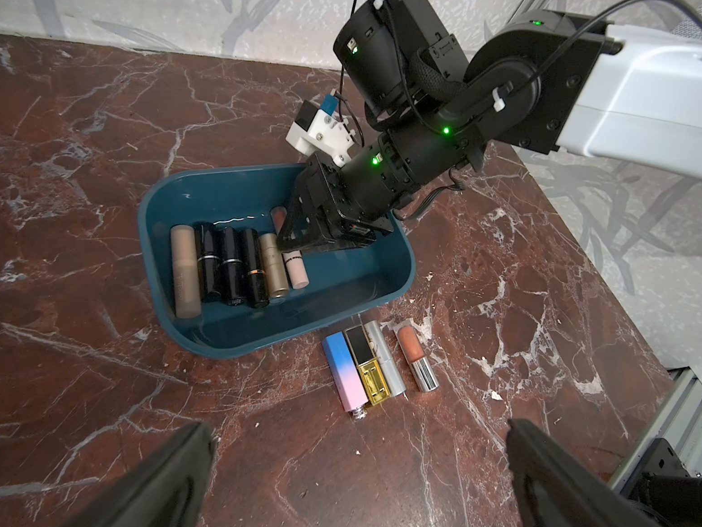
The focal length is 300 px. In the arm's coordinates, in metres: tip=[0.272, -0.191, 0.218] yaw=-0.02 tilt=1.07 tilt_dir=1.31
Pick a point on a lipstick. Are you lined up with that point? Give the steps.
Lipstick: pixel (354, 398)
Spot straight below the gripper: (263, 454)
Error right in the image ≈ 0.076 m
Error up in the image ≈ 0.043 m
Image right, in the arm's axes = (cos(yaw), sin(yaw)) = (cos(-0.02), sin(-0.02)) = (1.000, -0.020)
Image up, in the arm's axes = (-sin(yaw), cos(yaw)) = (0.020, 1.000)
Move = error right * image right + error up * image up = 0.076 * (1.000, -0.020) + 0.043 * (0.020, 1.000) = (0.077, 0.041) m
New position = tip + move = (0.272, -0.191) + (0.077, 0.041) = (0.349, -0.150) m
Length of the move = sqrt(0.077^2 + 0.041^2) = 0.087 m
Lined up (within 0.02 m)? 0.087 >= 0.02, so no
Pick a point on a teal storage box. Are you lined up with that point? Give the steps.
Teal storage box: pixel (357, 278)
Spot straight below the gripper: (263, 454)
Error right in the image ≈ 0.086 m
Error up in the image ≈ 0.175 m
Image right, in the arm's axes = (cos(yaw), sin(yaw)) = (cos(-0.02), sin(-0.02)) = (1.000, -0.020)
Image up, in the arm's axes = (-sin(yaw), cos(yaw)) = (0.020, 1.000)
Move = error right * image right + error up * image up = 0.086 * (1.000, -0.020) + 0.175 * (0.020, 1.000) = (0.089, 0.173) m
New position = tip + move = (0.272, -0.191) + (0.089, 0.173) = (0.361, -0.018) m
Length of the move = sqrt(0.089^2 + 0.173^2) = 0.195 m
Lined up (within 0.02 m)? 0.195 >= 0.02, so no
